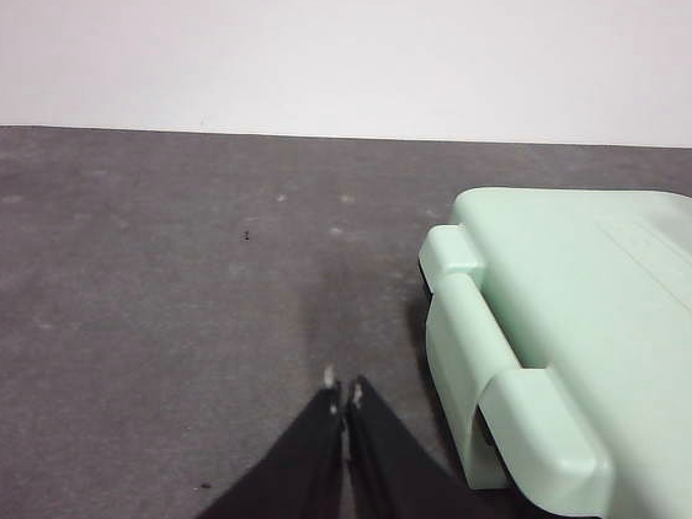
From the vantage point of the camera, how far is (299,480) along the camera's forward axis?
8.1cm

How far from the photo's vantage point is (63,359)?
1.040 feet

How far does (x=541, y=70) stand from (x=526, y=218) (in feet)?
1.503

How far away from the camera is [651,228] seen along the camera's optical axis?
0.314 meters

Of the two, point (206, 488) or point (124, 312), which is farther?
point (124, 312)

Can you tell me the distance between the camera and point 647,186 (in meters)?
0.628

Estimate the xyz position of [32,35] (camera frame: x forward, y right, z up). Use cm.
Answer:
(61.6, -34.3, 24.6)

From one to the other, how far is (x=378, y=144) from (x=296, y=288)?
351 millimetres

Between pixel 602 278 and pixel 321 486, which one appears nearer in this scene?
pixel 321 486

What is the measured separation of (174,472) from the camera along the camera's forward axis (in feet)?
0.841

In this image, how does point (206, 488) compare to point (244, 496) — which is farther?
point (206, 488)

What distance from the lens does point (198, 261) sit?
0.422m

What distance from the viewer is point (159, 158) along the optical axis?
0.608m

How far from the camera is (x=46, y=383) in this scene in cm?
30.0

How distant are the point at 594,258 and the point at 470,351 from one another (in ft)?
0.287

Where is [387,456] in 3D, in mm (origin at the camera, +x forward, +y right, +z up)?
(86, 6, -30)

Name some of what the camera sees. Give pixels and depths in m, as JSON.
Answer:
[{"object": "griddle", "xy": [596, 337], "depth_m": 0.218}]

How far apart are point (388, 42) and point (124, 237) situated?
1.290ft
